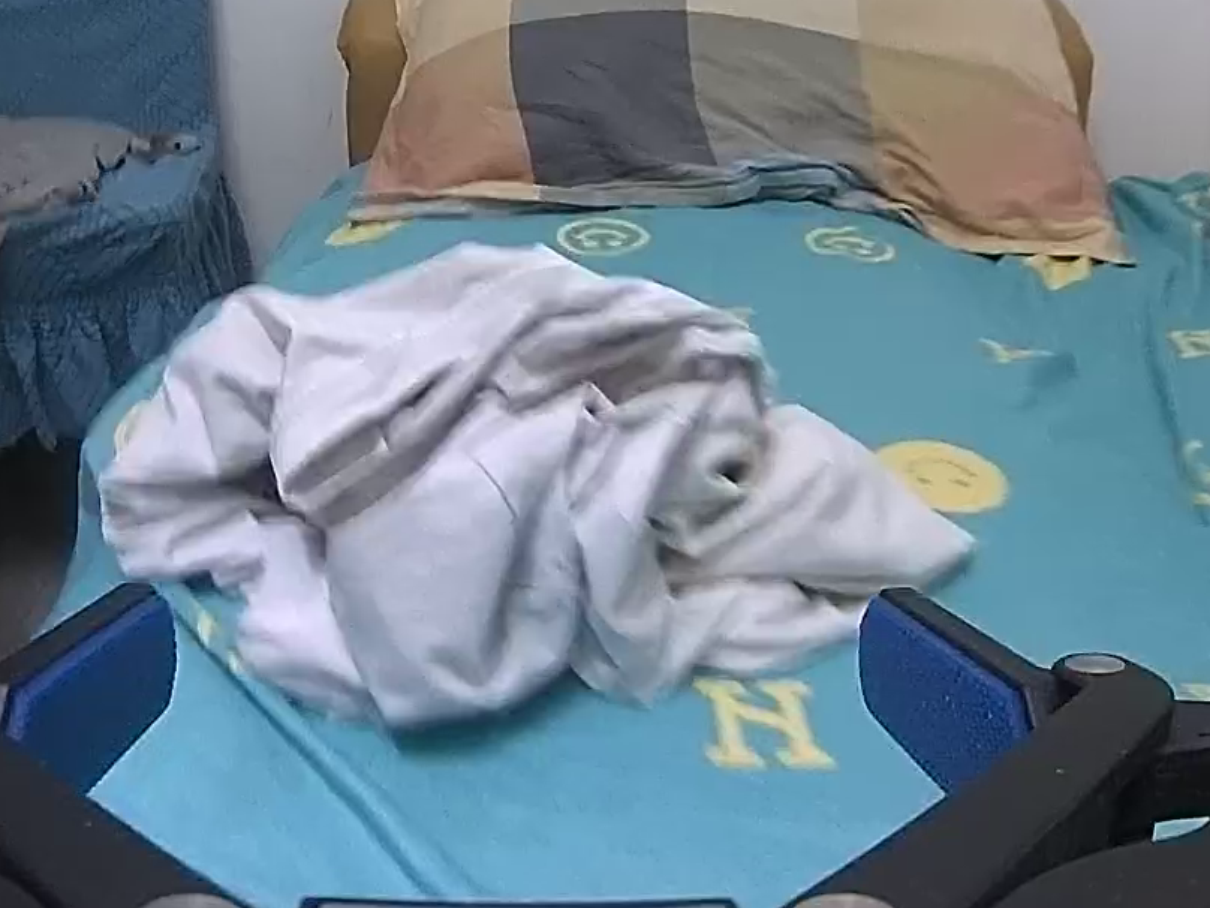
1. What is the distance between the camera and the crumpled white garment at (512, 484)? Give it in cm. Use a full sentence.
The camera sees the crumpled white garment at (512, 484) at a depth of 37 cm.
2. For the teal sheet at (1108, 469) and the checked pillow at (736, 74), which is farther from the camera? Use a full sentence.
Comparing how far the teal sheet at (1108, 469) and the checked pillow at (736, 74) are from the camera, the farther is the checked pillow.
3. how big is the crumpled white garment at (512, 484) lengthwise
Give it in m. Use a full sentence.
Lengthwise, the crumpled white garment at (512, 484) comes in at around 0.32 m.
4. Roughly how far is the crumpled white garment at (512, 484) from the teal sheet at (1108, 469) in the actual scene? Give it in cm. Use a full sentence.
The distance separating the crumpled white garment at (512, 484) and the teal sheet at (1108, 469) is roughly 38 cm.
